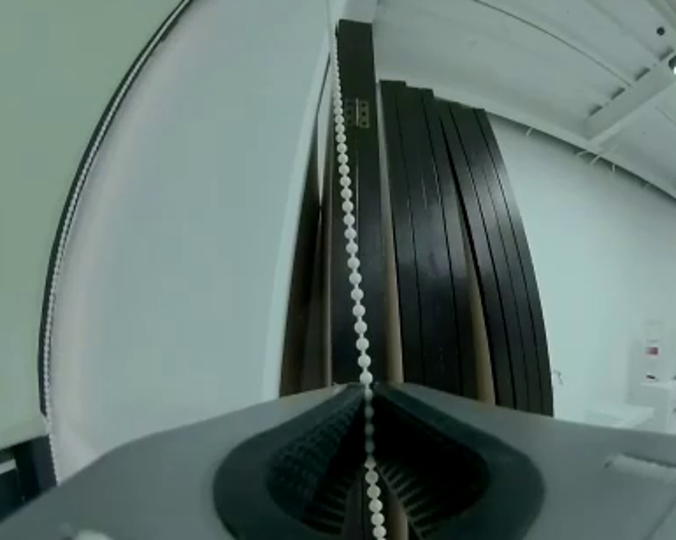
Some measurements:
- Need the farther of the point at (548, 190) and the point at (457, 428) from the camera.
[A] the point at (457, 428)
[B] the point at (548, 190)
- [B]
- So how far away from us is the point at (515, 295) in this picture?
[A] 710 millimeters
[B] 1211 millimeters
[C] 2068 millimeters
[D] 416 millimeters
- [D]
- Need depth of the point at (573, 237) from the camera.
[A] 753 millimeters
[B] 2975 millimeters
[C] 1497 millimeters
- [C]
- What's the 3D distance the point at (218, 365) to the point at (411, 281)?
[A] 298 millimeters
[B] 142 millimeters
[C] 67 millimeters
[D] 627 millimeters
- [A]
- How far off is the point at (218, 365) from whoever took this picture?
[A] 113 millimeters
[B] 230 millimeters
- [B]
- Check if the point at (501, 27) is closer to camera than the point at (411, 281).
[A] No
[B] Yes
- [A]
